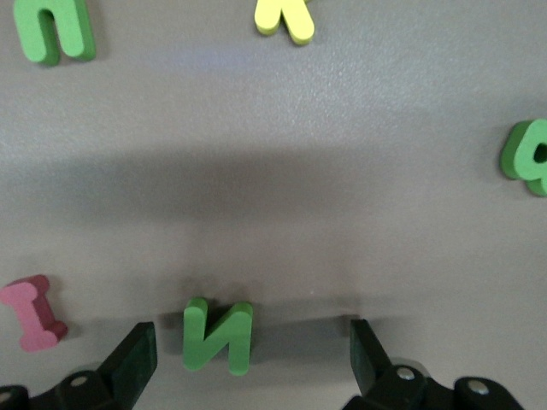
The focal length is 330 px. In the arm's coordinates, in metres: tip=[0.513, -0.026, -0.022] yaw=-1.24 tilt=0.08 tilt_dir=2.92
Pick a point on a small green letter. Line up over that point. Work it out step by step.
Small green letter: at (232, 329)
Spot straight below the gripper: (253, 326)
Offset right in the image: about -0.007 m
Offset up in the image: about 0.012 m
Image right, in the arm's axes = (cos(yaw), sin(yaw)) = (cos(-1.24), sin(-1.24)) = (0.325, -0.946)
Image up, in the arm's axes = (-sin(yaw), cos(yaw)) = (0.946, 0.325)
Move = offset right * image right + offset up * image up = -0.007 * (0.325, -0.946) + 0.012 * (0.946, 0.325) = (0.009, 0.011) m
New position = tip + move = (0.513, -0.026) + (0.009, 0.011) = (0.522, -0.015) m
Distance to move = sqrt(0.009^2 + 0.011^2) = 0.014 m
Lined up to begin with (within 0.02 m)? 0.014 < 0.02, so yes
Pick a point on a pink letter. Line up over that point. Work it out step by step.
Pink letter: at (23, 295)
Spot straight below the gripper: (253, 326)
Offset right in the image: about -0.095 m
Offset up in the image: about 0.027 m
Image right, in the arm's axes = (cos(yaw), sin(yaw)) = (cos(-1.24), sin(-1.24)) = (0.325, -0.946)
Image up, in the arm's axes = (-sin(yaw), cos(yaw)) = (0.946, 0.325)
Move = offset right * image right + offset up * image up = -0.095 * (0.325, -0.946) + 0.027 * (0.946, 0.325) = (-0.005, 0.099) m
New position = tip + move = (0.513, -0.026) + (-0.005, 0.099) = (0.508, 0.073) m
Distance to move = sqrt((-0.005)^2 + 0.099^2) = 0.099 m
Lined up to begin with (within 0.02 m)? 0.099 >= 0.02, so no
